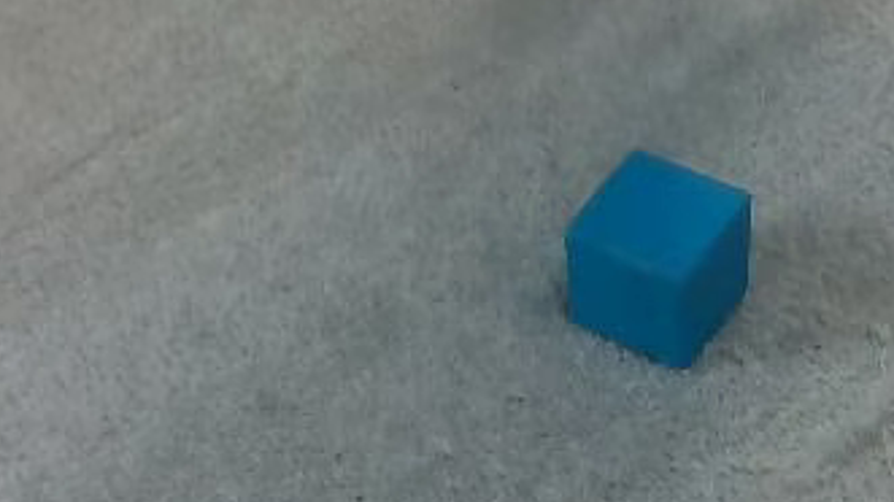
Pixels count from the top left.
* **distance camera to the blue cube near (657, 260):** 45 cm
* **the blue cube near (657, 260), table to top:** 4 cm
